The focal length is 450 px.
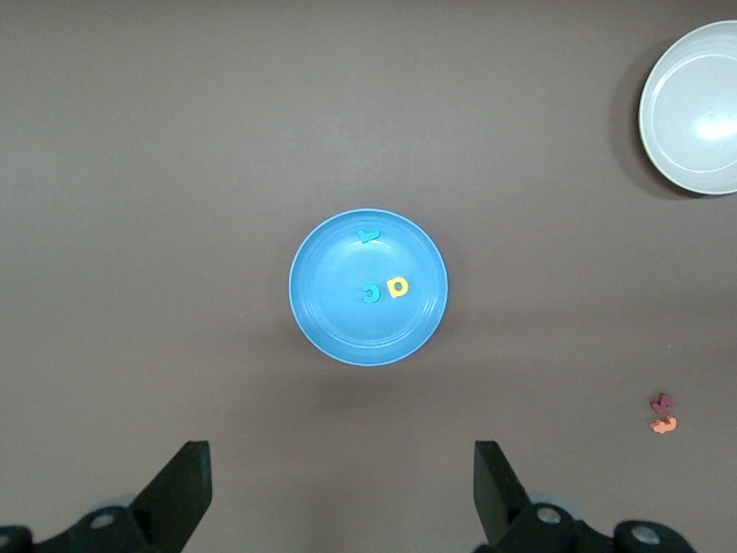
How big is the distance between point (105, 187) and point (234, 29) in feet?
0.836

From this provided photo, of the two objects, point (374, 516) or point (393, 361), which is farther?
point (374, 516)

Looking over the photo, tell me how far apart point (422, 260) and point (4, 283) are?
547 millimetres

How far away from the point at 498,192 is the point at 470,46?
0.589 feet

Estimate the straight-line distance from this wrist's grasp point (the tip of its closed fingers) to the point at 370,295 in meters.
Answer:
0.410

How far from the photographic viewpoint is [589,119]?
0.548 m

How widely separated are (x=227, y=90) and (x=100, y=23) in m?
0.170

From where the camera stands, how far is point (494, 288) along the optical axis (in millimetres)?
577

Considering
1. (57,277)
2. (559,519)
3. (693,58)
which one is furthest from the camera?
(57,277)

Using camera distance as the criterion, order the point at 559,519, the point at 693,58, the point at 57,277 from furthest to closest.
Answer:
the point at 57,277 → the point at 693,58 → the point at 559,519

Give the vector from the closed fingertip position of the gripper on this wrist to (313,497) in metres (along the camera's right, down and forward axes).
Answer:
(-0.071, 0.237, 0.452)

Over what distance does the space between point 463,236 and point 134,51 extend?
18.36 inches

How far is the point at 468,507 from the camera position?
0.617 metres

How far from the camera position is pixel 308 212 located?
0.566 m

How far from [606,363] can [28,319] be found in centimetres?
77.0

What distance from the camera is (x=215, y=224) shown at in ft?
1.865

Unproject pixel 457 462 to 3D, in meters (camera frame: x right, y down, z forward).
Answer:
(0.117, 0.248, 0.609)

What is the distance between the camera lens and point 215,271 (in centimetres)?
57.7

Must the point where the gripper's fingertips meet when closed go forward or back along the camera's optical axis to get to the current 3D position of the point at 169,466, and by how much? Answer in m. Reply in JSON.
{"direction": "back", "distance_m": 0.034}

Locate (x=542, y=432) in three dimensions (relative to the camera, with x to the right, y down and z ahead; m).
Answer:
(0.232, 0.205, 0.602)

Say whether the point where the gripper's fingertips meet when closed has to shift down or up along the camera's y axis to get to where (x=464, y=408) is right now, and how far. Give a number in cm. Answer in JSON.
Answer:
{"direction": "down", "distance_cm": 10.8}

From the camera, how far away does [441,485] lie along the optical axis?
2.012 ft

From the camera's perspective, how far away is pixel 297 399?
0.598m

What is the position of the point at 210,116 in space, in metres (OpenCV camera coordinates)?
(-0.201, -0.204, 0.551)

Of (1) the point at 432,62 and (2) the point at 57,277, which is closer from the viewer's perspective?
(1) the point at 432,62

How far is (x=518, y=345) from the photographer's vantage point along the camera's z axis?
1.925 feet
